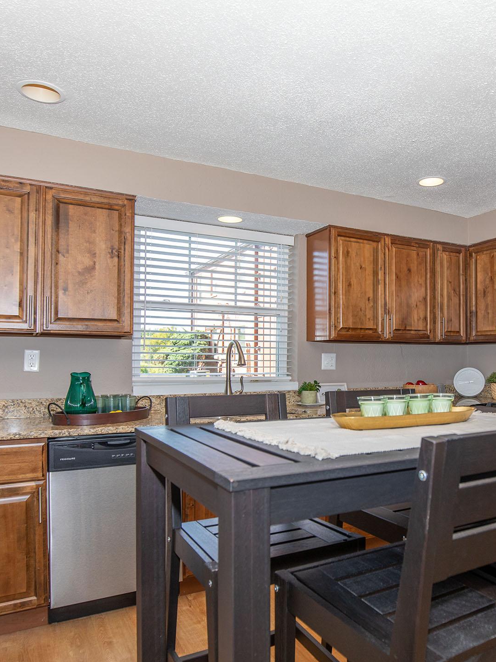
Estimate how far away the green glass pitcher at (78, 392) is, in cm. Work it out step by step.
Endpoints: (80, 372), (80, 414)
Actual span ≈ 21.8 cm
Apparent span = 414 - 372 = 42 px
Focal length ≈ 540 px
Distance from the camera = focal length * actual span / apparent span = 540 * 21.8 / 42 = 280.3 cm
